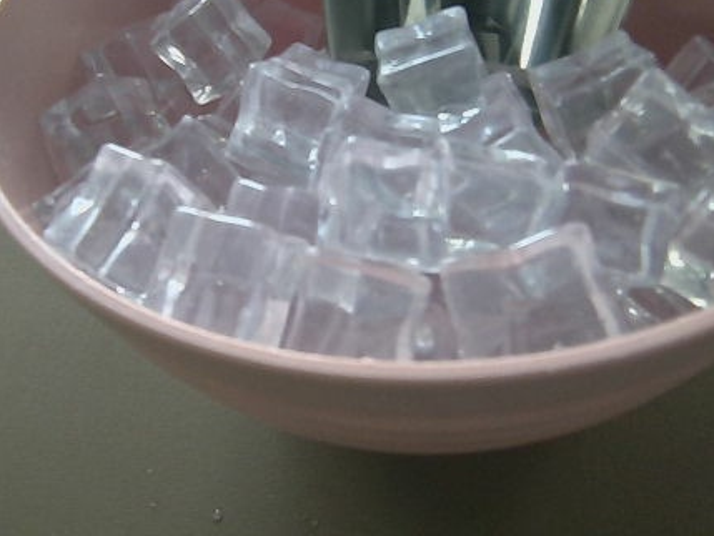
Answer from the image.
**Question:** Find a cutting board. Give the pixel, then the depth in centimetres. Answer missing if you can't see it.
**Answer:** missing

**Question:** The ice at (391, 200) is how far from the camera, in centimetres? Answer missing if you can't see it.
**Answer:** Approximately 19.2 cm.

